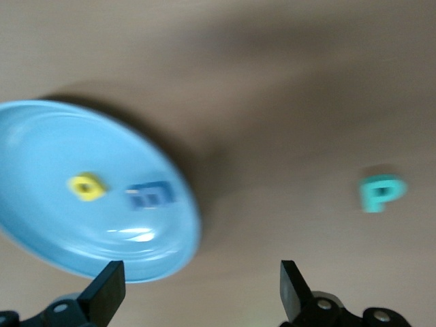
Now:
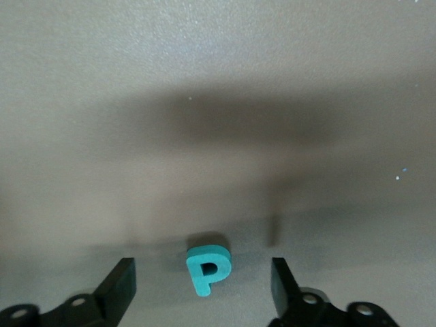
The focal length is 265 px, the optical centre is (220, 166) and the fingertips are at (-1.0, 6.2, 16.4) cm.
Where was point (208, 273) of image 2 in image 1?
[381, 195]
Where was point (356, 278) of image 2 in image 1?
out of view
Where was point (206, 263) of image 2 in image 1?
[379, 187]
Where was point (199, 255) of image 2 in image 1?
[373, 182]
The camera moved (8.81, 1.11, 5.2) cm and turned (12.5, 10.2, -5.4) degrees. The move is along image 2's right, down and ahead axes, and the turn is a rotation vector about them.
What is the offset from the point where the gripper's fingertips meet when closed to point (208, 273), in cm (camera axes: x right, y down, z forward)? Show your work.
Match in image 1: (381, 195)
Lens distortion: small
Corrected for the turn = (381, 195) rotated by (-12.5, -10.2, 5.4) degrees = (323, 263)
Disparity in x = 323 - 208 = 115 px
Pixels from centre = 323 - 220 = 103 px
Depth = (focal length * move right - pixels from centre * move ahead) / disparity = (265 * 8.81 - 103 * 5.2) / 115 = (2334.65 - 535.6) / 115 = 1799.05 / 115 = 15.6 cm
Right of the camera = (x - centre x) * depth / focal length = (208 - 220) * 15.6 / 265 = -0.7 cm
Down from the camera = (y - centre y) * depth / focal length = (273 - 166) * 15.6 / 265 = 6.3 cm
From the fingertips = (right, down, depth) - fingertips = (-0.7, 6.3, 15.6) - (-1.0, 6.2, 16.4) = (0.3, 0.1, -0.8) cm
Between the fingers? yes
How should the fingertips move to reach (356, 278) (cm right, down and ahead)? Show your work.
Match in image 1: out of view, so can't triangulate
Estimated depth: about 16.3 cm
Right of the camera: about 8.5 cm
Down from the camera: about 7.0 cm
From the fingertips = (right, down, depth) - fingertips = (8.5, 7.0, 16.3) - (-1.0, 6.2, 16.4) = (9.5, 0.8, -0.1) cm
Between the fingers? no
